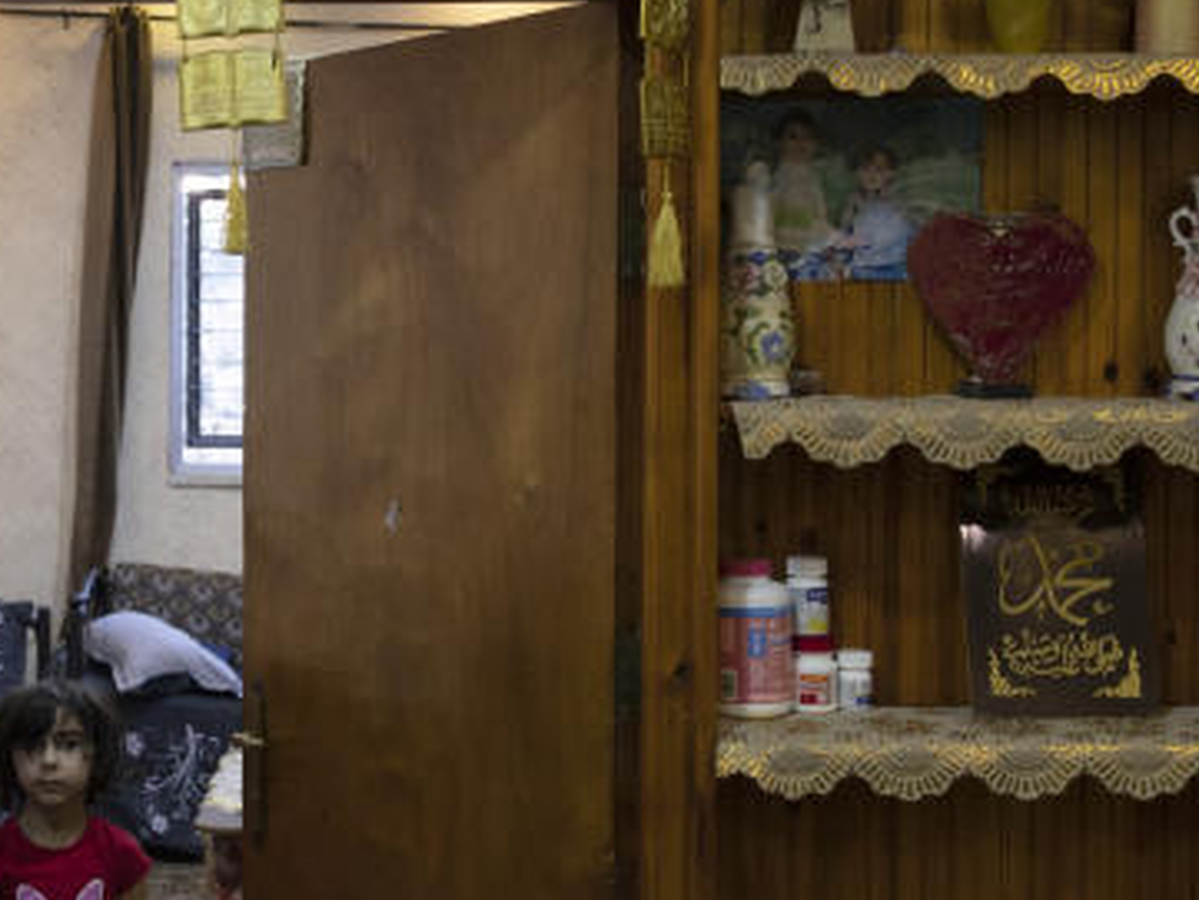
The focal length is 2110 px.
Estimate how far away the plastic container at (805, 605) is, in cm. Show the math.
Endpoints: (804, 552), (813, 644)
Real size ≈ 12.4 cm
Apparent size = sqrt((813 - 804)^2 + (644 - 552)^2) = 92 px
Depth = focal length * real size / apparent size = 2110 * 12.4 / 92 = 284.4 cm
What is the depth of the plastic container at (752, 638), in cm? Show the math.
Endpoints: (754, 559), (758, 717)
Real size ≈ 20.6 cm
Apparent size = sqrt((758 - 754)^2 + (717 - 559)^2) = 158 px
Depth = focal length * real size / apparent size = 2110 * 20.6 / 158 = 275.1 cm
